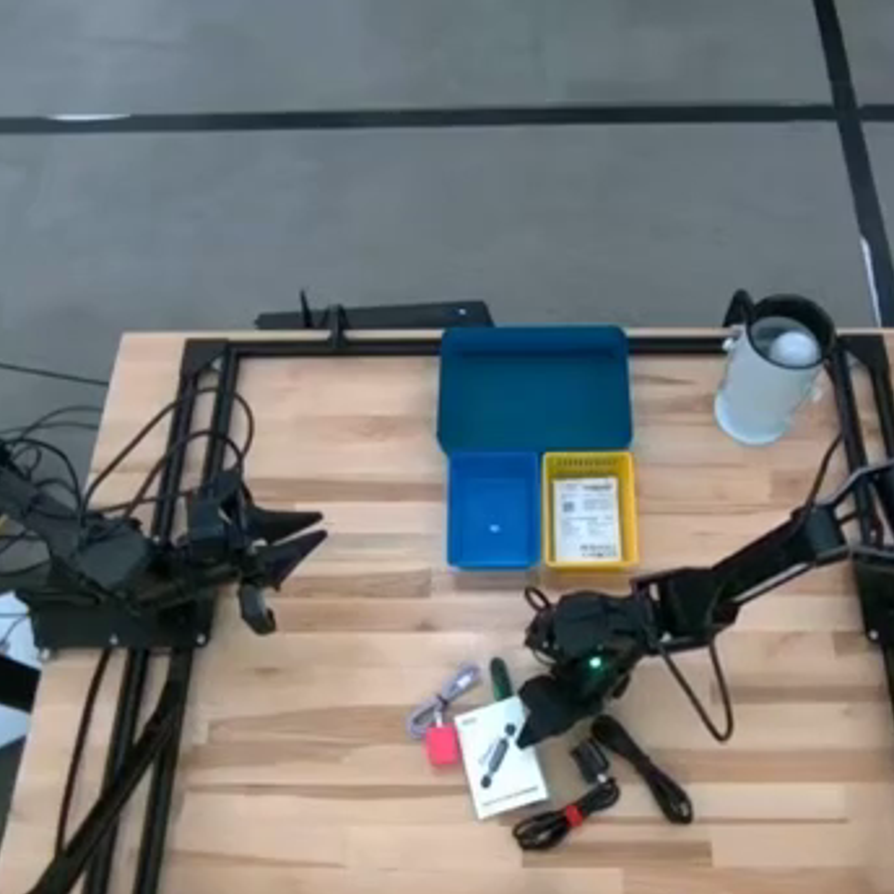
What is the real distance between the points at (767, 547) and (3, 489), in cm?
79.1
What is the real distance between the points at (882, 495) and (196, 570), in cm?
65.1
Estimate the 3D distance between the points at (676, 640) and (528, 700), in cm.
16.1
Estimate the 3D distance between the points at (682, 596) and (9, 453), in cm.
78.0
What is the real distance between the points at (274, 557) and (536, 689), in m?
0.30
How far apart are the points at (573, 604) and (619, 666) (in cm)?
10.5
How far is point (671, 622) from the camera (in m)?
0.84
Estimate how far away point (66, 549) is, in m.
0.85
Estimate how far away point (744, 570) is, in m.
0.77
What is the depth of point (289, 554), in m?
0.86
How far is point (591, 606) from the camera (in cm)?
81.5
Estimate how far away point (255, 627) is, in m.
0.82
